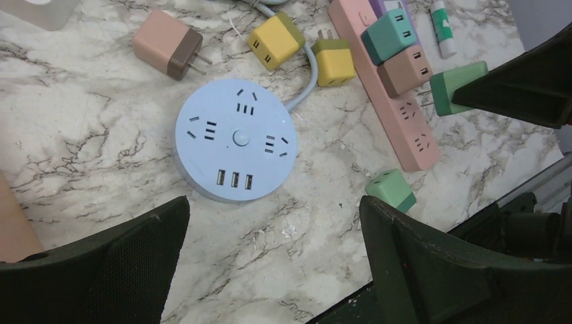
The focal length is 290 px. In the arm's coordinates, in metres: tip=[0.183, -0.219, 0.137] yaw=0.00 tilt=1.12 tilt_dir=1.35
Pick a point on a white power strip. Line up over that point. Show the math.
White power strip: at (235, 131)
Going straight down, the gripper lands at: (220, 212)
Error right in the image ≈ 0.004 m
Error up in the image ≈ 0.067 m
Image right, in the arm's axes = (cos(yaw), sin(yaw)) = (cos(0.00), sin(0.00)) = (1.000, 0.000)
Image up, in the arm's axes = (-sin(yaw), cos(yaw)) = (0.000, 1.000)
Move = error right × image right + error up × image up = 0.004 × (1.000, 0.000) + 0.067 × (0.000, 1.000) = (0.004, 0.067) m
Target = tip + move = (0.183, -0.219) + (0.004, 0.067) = (0.187, -0.152) m
Distance to move = √(0.004² + 0.067²) = 0.067 m
Lined up to begin with (within 0.02 m)? 0.067 ≥ 0.02, so no
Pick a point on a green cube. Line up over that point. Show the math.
Green cube: at (388, 187)
Going straight down, the gripper lands at: (220, 212)
Error right in the image ≈ 0.176 m
Error up in the image ≈ 0.027 m
Image right, in the arm's axes = (cos(yaw), sin(yaw)) = (cos(0.00), sin(0.00)) = (1.000, 0.000)
Image up, in the arm's axes = (-sin(yaw), cos(yaw)) = (0.000, 1.000)
Move = error right × image right + error up × image up = 0.176 × (1.000, 0.000) + 0.027 × (0.000, 1.000) = (0.176, 0.027) m
Target = tip + move = (0.183, -0.219) + (0.176, 0.027) = (0.359, -0.192) m
Distance to move = √(0.176² + 0.027²) = 0.178 m
Lined up to begin with (within 0.02 m)? 0.178 ≥ 0.02, so no
